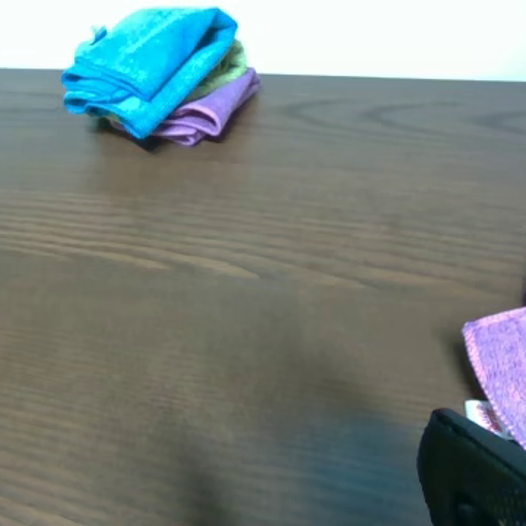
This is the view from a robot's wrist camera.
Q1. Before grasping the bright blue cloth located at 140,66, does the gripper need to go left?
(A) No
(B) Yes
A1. (B) Yes

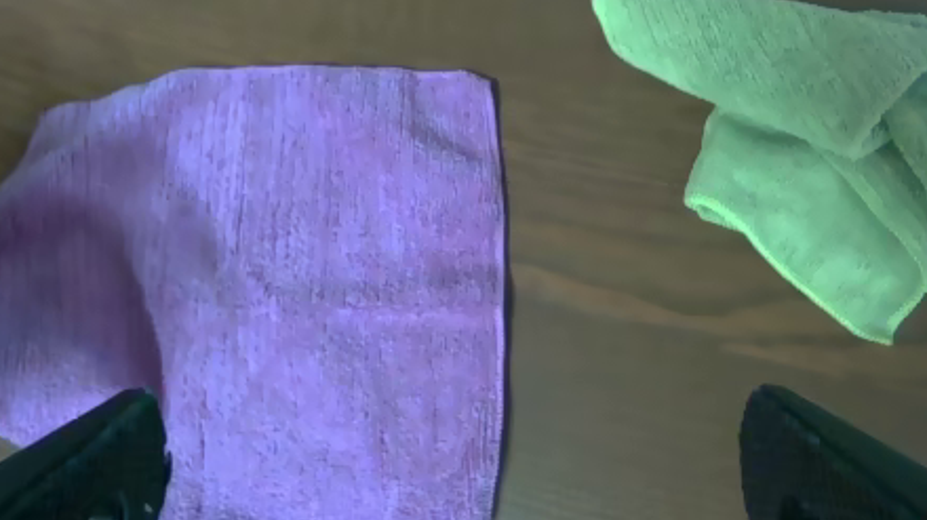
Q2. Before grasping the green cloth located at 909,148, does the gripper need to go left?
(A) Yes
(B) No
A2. (B) No

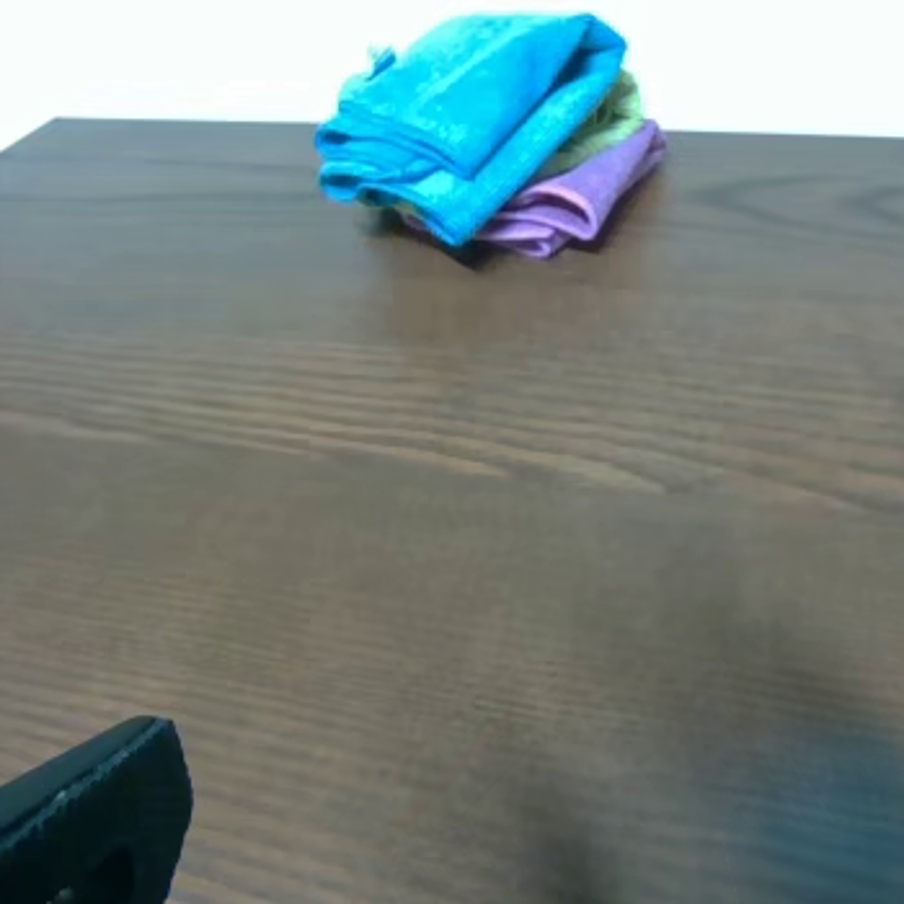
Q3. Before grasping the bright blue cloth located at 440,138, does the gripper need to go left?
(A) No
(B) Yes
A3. (B) Yes

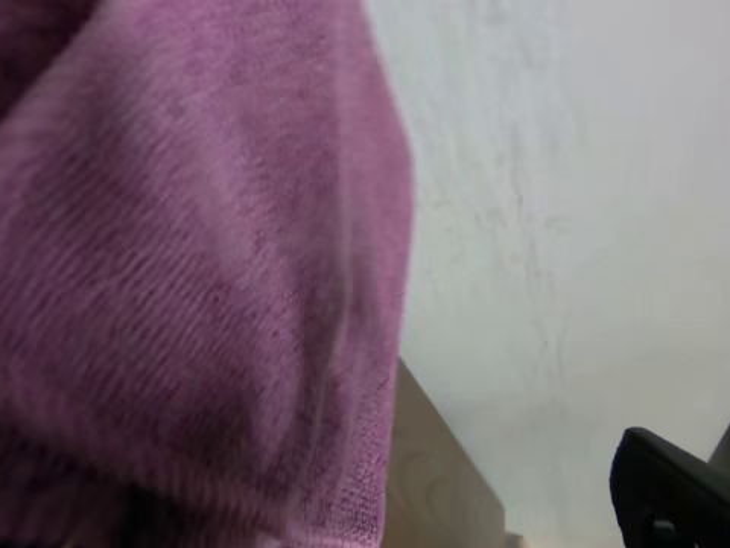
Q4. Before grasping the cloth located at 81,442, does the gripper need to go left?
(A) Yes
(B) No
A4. (A) Yes

